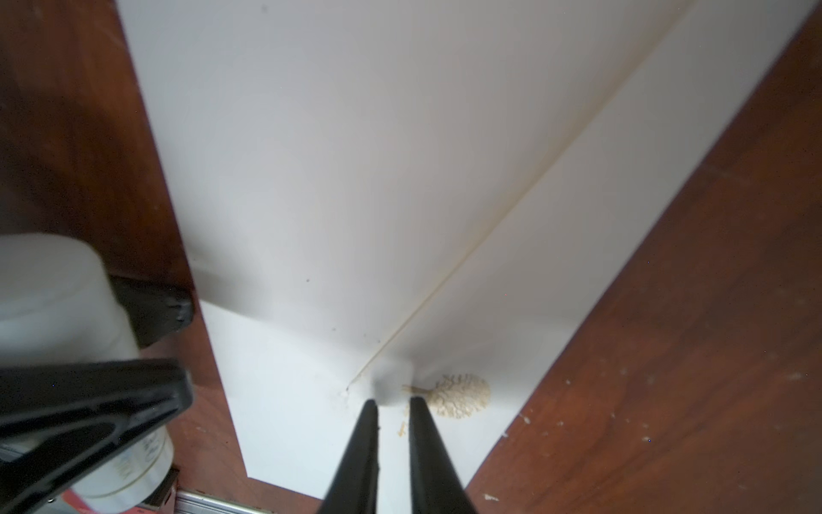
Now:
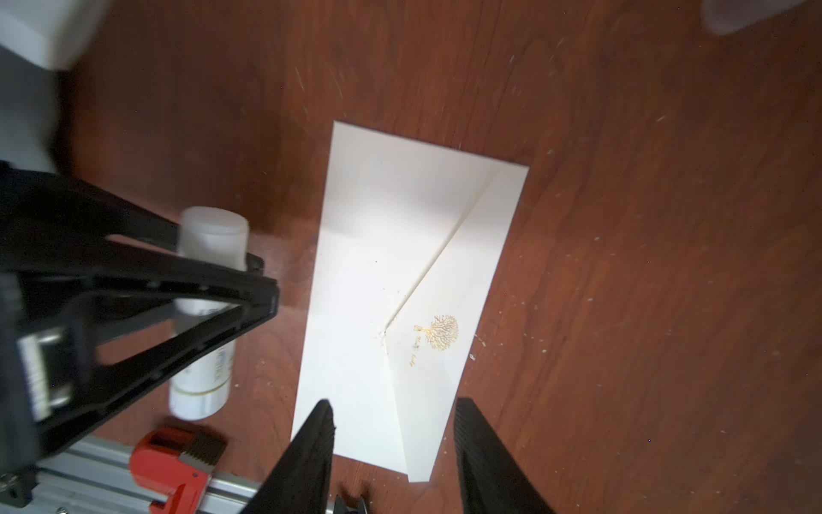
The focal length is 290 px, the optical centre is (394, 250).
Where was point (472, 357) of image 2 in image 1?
[504, 435]
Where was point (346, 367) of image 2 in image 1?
[298, 426]
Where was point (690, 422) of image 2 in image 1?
out of view
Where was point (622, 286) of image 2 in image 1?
out of view
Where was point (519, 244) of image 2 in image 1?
[647, 266]
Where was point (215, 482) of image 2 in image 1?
[184, 494]
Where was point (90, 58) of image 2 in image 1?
out of view
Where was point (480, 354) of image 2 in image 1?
[519, 432]
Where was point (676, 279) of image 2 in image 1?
out of view
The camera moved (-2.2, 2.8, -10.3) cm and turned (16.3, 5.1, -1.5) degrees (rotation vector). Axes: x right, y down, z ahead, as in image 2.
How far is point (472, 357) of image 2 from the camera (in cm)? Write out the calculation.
Match in image 1: (504, 435)
Lens distortion: small, but non-square pixels can throw off triangulation
Estimated depth: about 19.4 cm
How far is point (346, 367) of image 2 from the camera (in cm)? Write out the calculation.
Match in image 1: (298, 426)
Lens distortion: small, but non-square pixels can throw off triangulation
Estimated depth: about 20.2 cm
